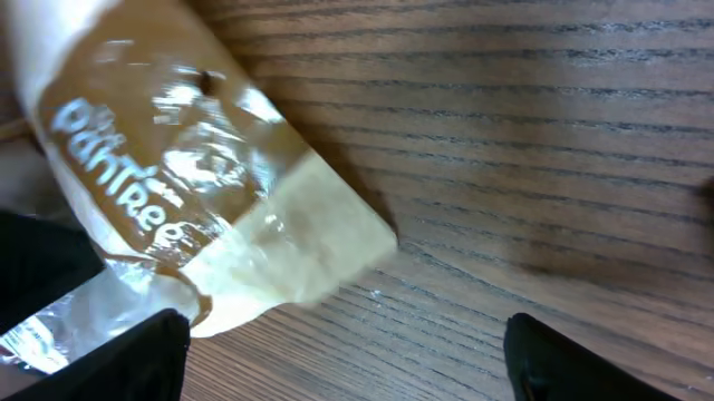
To face the white barcode label head-on, the hand should translate 157mm left and 63mm down.
The gripper's remaining advance to be level with the white barcode label is 56mm.
